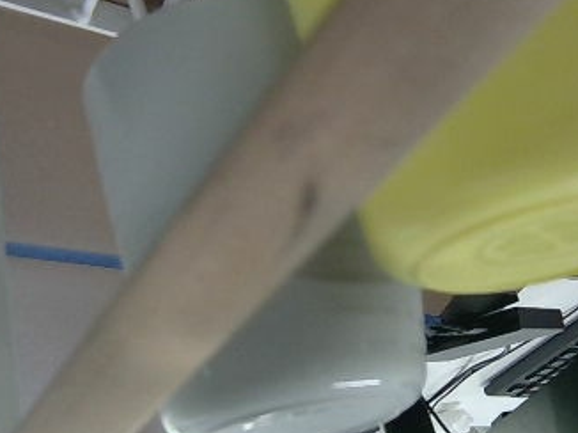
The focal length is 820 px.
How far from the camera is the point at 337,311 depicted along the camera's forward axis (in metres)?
0.153

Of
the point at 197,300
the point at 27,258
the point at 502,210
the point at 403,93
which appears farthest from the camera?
the point at 27,258

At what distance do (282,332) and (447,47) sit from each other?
98 mm

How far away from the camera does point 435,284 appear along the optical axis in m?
0.133

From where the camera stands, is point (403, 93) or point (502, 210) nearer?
point (403, 93)

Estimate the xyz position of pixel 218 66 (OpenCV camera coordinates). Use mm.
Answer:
(-13, -28, 161)

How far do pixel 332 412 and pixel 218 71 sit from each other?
71 millimetres

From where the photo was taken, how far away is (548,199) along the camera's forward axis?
0.111 metres

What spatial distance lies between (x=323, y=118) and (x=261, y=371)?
9.3 cm

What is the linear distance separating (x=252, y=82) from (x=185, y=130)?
16 mm

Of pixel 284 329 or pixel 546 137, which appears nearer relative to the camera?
pixel 546 137

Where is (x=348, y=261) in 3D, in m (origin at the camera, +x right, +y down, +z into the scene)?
(0.011, 0.009, 0.154)

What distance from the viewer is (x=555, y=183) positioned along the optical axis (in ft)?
0.357

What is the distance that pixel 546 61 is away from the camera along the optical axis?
10.6 cm

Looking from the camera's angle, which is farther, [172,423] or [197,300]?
[172,423]

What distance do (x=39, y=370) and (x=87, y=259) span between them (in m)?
0.109

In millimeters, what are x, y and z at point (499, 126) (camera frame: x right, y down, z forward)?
(27, -12, 106)

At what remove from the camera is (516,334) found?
2.237ft

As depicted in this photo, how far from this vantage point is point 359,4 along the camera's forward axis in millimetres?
63

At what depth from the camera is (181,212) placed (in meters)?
0.085

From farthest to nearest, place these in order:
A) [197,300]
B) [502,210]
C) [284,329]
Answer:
[284,329], [502,210], [197,300]

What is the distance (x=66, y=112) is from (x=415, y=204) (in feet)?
0.711

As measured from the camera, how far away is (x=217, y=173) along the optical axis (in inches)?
3.12
